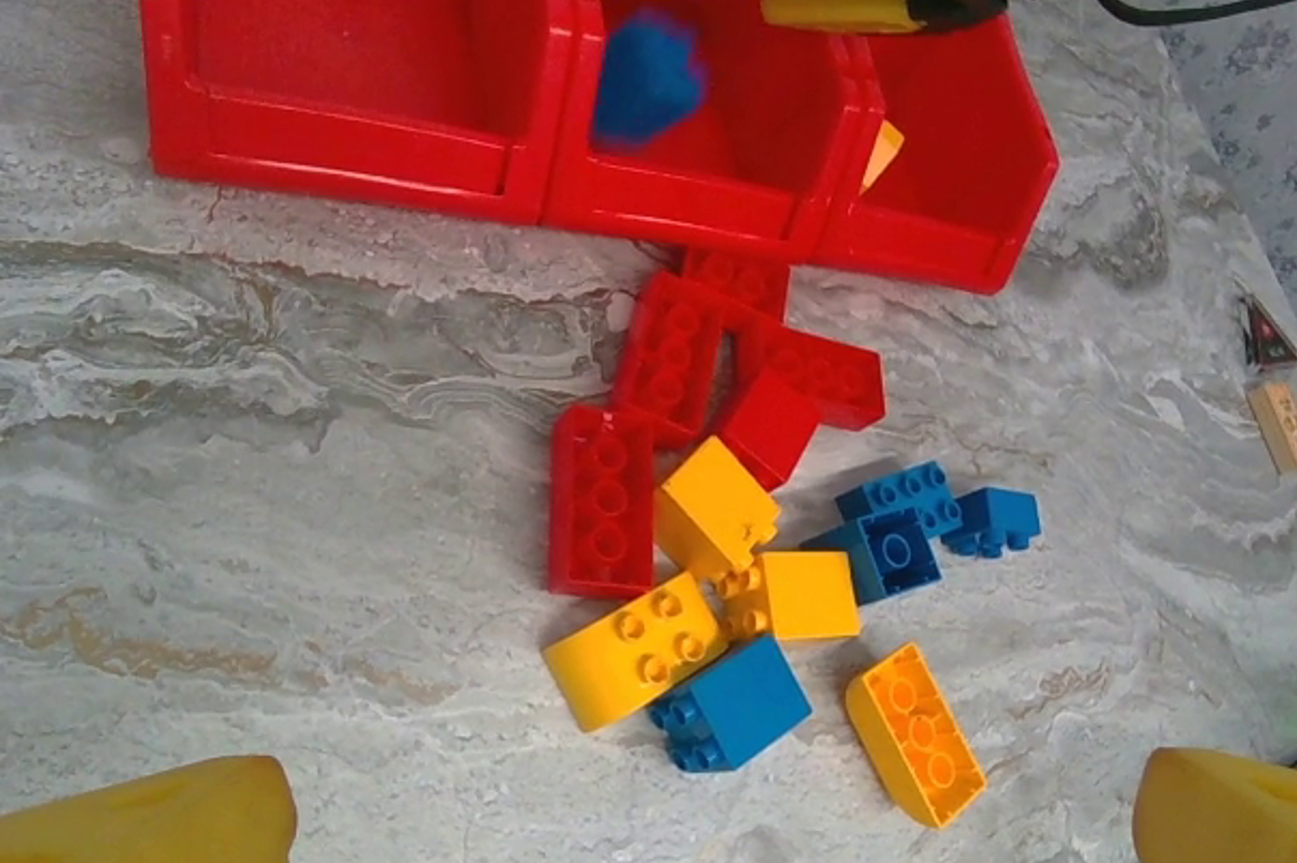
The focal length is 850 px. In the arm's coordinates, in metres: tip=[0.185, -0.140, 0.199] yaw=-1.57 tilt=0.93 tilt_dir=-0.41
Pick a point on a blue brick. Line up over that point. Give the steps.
Blue brick: at (741, 703)
Going straight down, the gripper lands at: (406, 812)
Error right in the picture ≈ 0.098 m
Error up in the picture ≈ 0.035 m
Picture right, in the arm's axes = (cos(yaw), sin(yaw)) = (cos(-1.57), sin(-1.57)) = (0.001, -1.000)
Picture up, in the arm's axes = (-sin(yaw), cos(yaw)) = (1.000, 0.001)
Move = error right · picture right + error up · picture up = 0.098 · (0.001, -1.000) + 0.035 · (1.000, 0.001) = (0.035, -0.098) m
Target = tip + move = (0.185, -0.140) + (0.035, -0.098) = (0.220, -0.238) m
Length of the move = √(0.035² + (-0.098)²) = 0.104 m
Lined up before the move (within 0.02 m)? 0.104 ≥ 0.02, so no
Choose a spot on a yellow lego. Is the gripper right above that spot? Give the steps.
Yellow lego: at (924, 761)
Going straight down, the gripper lands at: (406, 812)
Error right in the picture ≈ 0.186 m
Error up in the picture ≈ 0.020 m
Picture right, in the arm's axes = (cos(yaw), sin(yaw)) = (cos(-1.57), sin(-1.57)) = (0.001, -1.000)
Picture up, in the arm's axes = (-sin(yaw), cos(yaw)) = (1.000, 0.001)
Move = error right · picture right + error up · picture up = 0.186 · (0.001, -1.000) + 0.020 · (1.000, 0.001) = (0.020, -0.186) m
Target = tip + move = (0.185, -0.140) + (0.020, -0.186) = (0.205, -0.326) m
Length of the move = √(0.020² + (-0.186)²) = 0.187 m
Lined up (within 0.02 m)? 0.187 ≥ 0.02, so no
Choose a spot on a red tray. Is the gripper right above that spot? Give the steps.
Red tray: at (366, 84)
Going straight down, the gripper lands at: (406, 812)
Error right in the picture ≈ -0.051 m
Error up in the picture ≈ 0.256 m
Picture right, in the arm's axes = (cos(yaw), sin(yaw)) = (cos(-1.57), sin(-1.57)) = (0.001, -1.000)
Picture up, in the arm's axes = (-sin(yaw), cos(yaw)) = (1.000, 0.001)
Move = error right · picture right + error up · picture up = -0.051 · (0.001, -1.000) + 0.256 · (1.000, 0.001) = (0.256, 0.051) m
Target = tip + move = (0.185, -0.140) + (0.256, 0.051) = (0.441, -0.089) m
Length of the move = √(0.256² + 0.051²) = 0.261 m
Lined up (within 0.02 m)? 0.261 ≥ 0.02, so no
